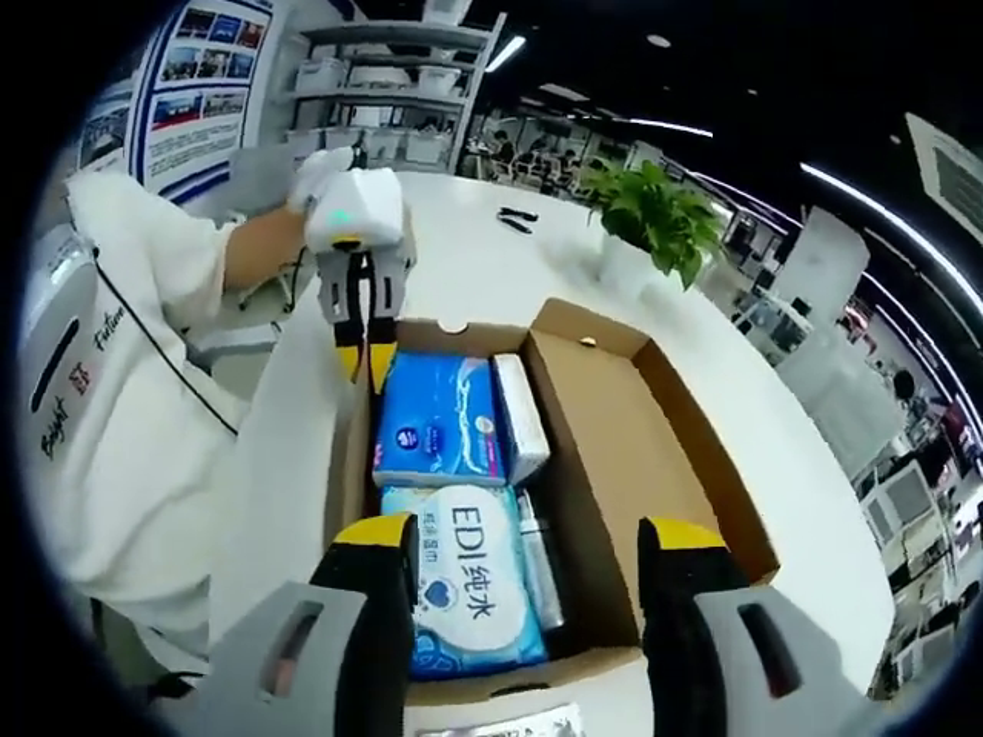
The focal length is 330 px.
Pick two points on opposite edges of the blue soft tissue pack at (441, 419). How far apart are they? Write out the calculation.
True size ~ 9.0 cm
Edge pixels: (381, 419), (493, 419)
Size in the image = 493 - 381 = 112 px
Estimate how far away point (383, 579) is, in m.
0.06
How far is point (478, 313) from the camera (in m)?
0.49
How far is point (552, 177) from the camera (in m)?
4.49
